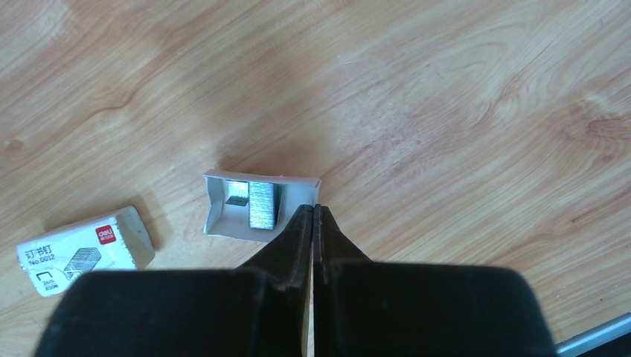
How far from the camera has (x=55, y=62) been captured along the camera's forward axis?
0.486 feet

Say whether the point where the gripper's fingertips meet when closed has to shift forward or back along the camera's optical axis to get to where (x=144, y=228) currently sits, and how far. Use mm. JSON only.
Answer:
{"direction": "forward", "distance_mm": 20}

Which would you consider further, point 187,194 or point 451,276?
point 187,194

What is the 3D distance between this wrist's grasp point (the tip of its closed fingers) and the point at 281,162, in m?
0.029

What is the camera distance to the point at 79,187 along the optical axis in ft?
0.538

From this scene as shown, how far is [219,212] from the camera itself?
0.154 m

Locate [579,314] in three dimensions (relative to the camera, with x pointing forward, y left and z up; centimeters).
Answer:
(18.6, -15.7, -8.1)

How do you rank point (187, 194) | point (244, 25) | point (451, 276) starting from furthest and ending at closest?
point (187, 194) → point (244, 25) → point (451, 276)

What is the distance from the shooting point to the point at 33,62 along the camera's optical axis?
0.486ft

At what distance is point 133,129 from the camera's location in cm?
15.7

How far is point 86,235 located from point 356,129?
0.458 feet

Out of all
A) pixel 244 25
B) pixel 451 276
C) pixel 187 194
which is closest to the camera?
pixel 451 276

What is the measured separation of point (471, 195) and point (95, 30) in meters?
0.199

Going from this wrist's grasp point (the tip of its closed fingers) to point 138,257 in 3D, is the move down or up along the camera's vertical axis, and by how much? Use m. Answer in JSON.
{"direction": "down", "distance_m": 0.022}

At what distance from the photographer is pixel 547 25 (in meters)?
0.145

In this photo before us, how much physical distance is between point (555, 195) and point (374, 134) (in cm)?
10.2

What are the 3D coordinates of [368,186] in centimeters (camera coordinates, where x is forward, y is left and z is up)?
(16.5, -2.9, -0.5)

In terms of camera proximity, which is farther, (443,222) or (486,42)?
(443,222)

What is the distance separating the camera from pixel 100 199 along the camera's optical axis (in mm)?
166

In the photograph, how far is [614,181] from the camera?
165 millimetres

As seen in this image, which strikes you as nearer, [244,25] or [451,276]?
[451,276]

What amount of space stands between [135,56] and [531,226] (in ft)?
0.718

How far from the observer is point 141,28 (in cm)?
14.5

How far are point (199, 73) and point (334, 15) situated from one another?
6.8cm

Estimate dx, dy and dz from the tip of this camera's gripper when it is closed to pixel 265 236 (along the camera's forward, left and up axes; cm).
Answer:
(0.2, 1.6, -1.0)

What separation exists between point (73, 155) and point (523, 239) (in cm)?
24.1

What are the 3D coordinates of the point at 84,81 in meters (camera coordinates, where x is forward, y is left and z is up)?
(0.151, 0.109, 0.045)
